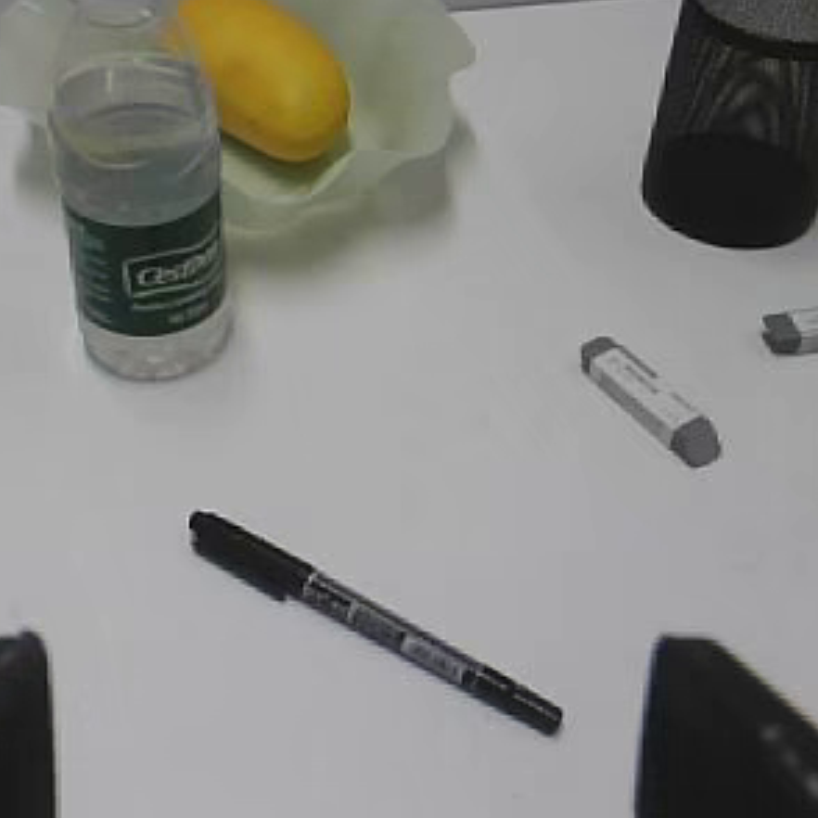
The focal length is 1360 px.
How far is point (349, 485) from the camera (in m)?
0.492
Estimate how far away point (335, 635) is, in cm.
44.5
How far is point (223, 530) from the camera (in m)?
0.464
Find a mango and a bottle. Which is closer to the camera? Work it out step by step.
Mango: at (271, 68), depth ≈ 60.1 cm
Bottle: at (134, 123), depth ≈ 45.5 cm
Compare the depths: 45.5 < 60.1
Answer: bottle
